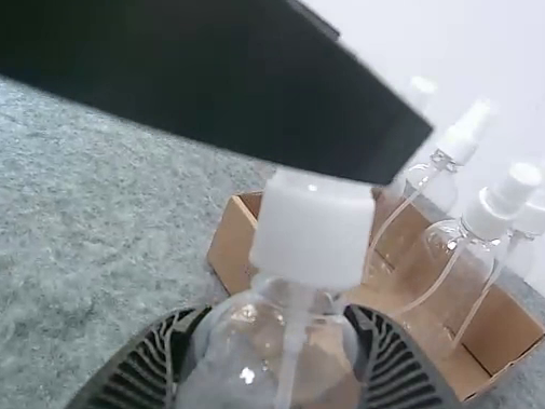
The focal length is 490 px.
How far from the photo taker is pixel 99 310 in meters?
0.25

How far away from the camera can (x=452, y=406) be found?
0.09 m

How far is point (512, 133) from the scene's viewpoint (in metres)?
0.45

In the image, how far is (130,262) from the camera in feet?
0.94

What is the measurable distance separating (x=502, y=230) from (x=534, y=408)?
16.1 centimetres

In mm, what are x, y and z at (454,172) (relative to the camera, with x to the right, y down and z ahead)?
(117, -21, 308)

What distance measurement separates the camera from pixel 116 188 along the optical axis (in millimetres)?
333

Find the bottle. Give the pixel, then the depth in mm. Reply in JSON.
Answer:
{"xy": [262, 387], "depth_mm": 102}

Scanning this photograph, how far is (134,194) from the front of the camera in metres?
0.34

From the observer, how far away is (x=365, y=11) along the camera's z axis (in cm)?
55.1

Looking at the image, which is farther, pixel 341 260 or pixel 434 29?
pixel 434 29

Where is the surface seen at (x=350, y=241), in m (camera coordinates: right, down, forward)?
(0.016, 0.008, 0.102)

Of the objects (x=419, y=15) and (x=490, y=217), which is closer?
(x=490, y=217)

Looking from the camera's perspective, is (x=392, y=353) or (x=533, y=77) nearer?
(x=392, y=353)

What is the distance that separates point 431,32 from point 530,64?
0.351 feet

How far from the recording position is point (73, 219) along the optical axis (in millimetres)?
296

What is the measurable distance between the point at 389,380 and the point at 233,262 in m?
0.20

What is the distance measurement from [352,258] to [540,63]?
0.42m
